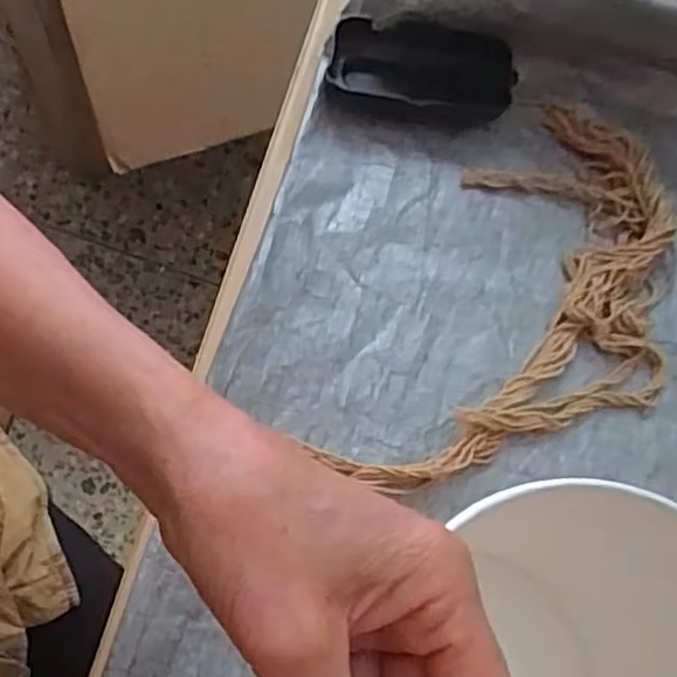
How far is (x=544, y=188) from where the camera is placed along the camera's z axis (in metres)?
0.515

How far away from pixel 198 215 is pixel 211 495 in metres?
0.973

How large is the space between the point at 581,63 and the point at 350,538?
0.409 metres

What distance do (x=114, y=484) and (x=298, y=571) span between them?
82.8 centimetres

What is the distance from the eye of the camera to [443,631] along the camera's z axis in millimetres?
221

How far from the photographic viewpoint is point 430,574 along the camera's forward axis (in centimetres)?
22.1

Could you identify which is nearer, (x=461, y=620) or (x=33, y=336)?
(x=461, y=620)

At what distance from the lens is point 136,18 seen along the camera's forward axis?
0.770 meters

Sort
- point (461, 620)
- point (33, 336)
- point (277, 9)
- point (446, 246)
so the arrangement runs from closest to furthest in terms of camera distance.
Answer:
1. point (461, 620)
2. point (33, 336)
3. point (446, 246)
4. point (277, 9)

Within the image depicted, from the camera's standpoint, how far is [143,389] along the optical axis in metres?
0.232

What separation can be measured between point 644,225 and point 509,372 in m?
0.126

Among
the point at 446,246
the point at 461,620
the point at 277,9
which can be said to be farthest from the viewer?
the point at 277,9

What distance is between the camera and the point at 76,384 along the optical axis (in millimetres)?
245

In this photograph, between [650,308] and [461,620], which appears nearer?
[461,620]

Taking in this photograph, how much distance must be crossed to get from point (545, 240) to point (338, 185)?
0.130 m

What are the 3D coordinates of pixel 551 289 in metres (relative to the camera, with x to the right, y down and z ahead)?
(0.120, -0.025, 0.488)

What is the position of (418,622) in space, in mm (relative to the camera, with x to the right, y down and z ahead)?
(22, 84, 222)

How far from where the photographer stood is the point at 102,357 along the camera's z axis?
0.782 ft

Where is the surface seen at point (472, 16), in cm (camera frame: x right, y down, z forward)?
(7.2, -18.5, 49.1)

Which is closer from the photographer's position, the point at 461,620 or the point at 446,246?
the point at 461,620

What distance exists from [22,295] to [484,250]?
1.009ft

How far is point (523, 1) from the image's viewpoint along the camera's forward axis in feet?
1.561

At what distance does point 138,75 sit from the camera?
78.4cm
